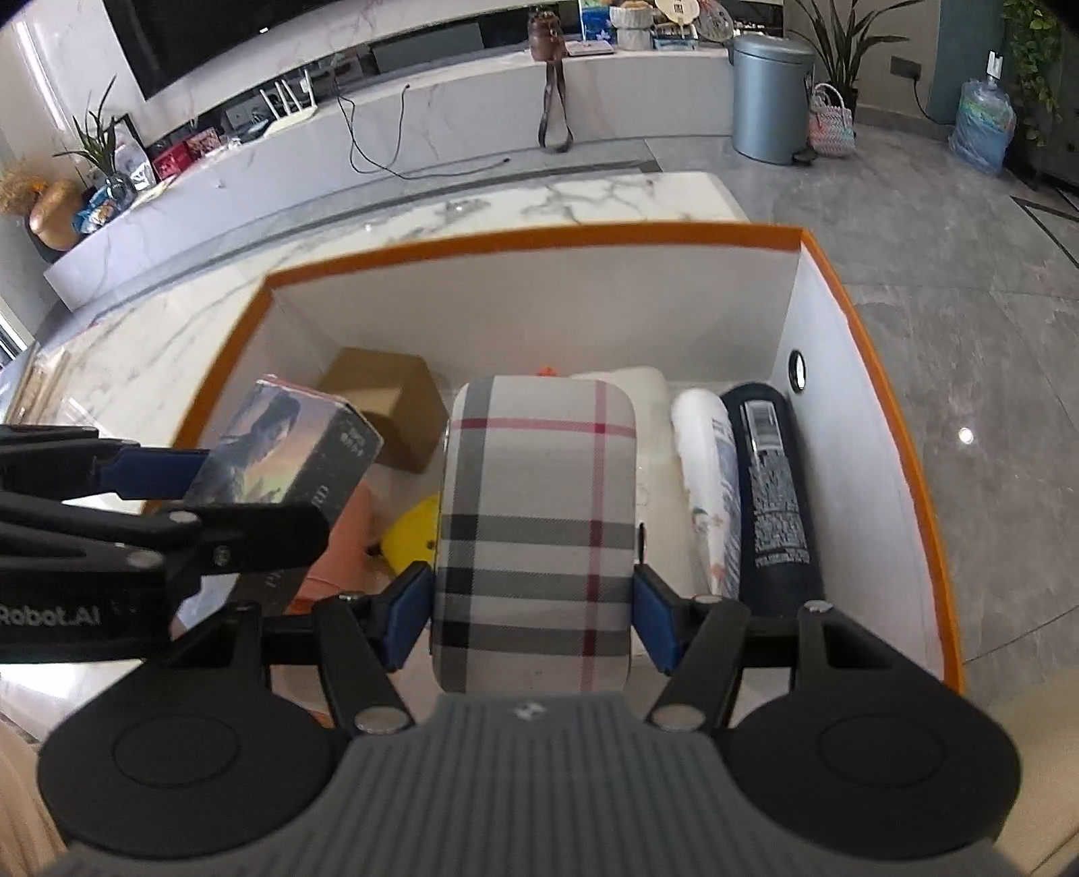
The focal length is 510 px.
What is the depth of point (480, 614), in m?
0.13
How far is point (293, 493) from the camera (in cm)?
13.3
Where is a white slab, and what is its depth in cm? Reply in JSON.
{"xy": [651, 432], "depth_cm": 25.2}
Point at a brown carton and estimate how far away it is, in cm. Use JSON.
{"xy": [388, 398], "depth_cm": 25.4}
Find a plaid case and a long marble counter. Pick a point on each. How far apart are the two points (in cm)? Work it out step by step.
Plaid case: pixel (537, 540), depth ≈ 13.5 cm
Long marble counter: pixel (473, 115), depth ≈ 134.2 cm
Difference across the image ≈ 111.8 cm
Depth difference = 134.2 − 13.5 = 120.7 cm
Straight-line distance = √(difference across the image² + depth difference²) = √(111.8² + 120.7²) = 164.5 cm
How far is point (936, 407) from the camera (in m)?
0.71
